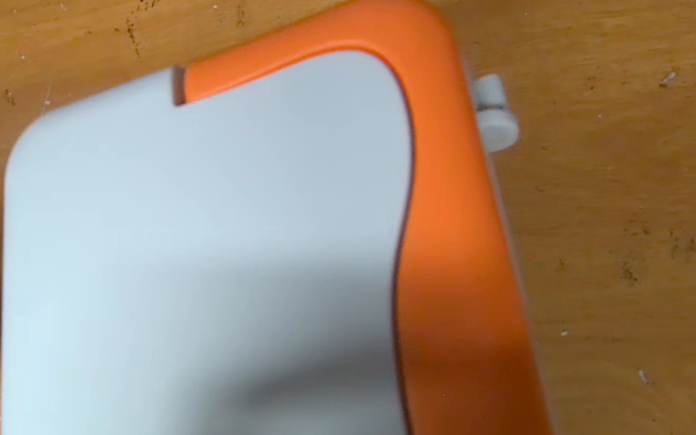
| camera depth of the orange handle at (449, 196) | 11.7 cm |
| camera-to-pixel (286, 130) distance | 13.0 cm |
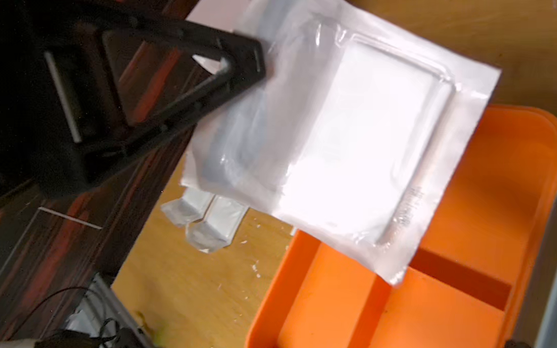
| camera depth of pixel (538, 16) | 33.3 cm |
| camera-to-gauze packet at (363, 130) distance | 14.0 cm |
